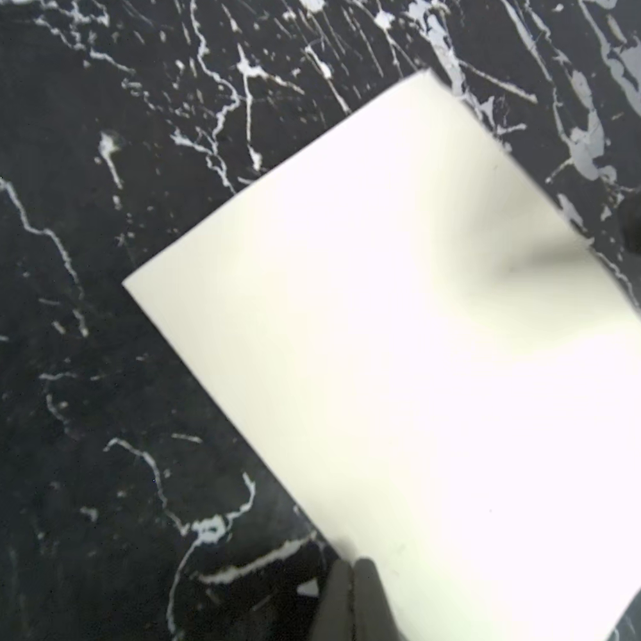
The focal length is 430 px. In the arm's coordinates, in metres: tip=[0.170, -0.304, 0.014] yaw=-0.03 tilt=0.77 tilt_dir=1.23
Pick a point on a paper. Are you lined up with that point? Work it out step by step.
Paper: at (388, 308)
Where the gripper would land if lowered straight down: (350, 577)
Gap right in the picture: about 0.009 m
Gap up in the picture: about 0.061 m
Picture right, in the arm's axes = (cos(yaw), sin(yaw)) = (cos(-0.03), sin(-0.03)) = (1.000, -0.030)
Picture up, in the arm's axes = (-sin(yaw), cos(yaw)) = (0.030, 1.000)
Move = gap right * picture right + gap up * picture up = 0.009 * (1.000, -0.030) + 0.061 * (0.030, 1.000) = (0.011, 0.061) m
Goal = tip + move = (0.170, -0.304) + (0.011, 0.061) = (0.181, -0.243) m
Distance to move = sqrt(0.011^2 + 0.061^2) = 0.062 m
Lined up (within 0.02 m)? 0.062 >= 0.02, so no
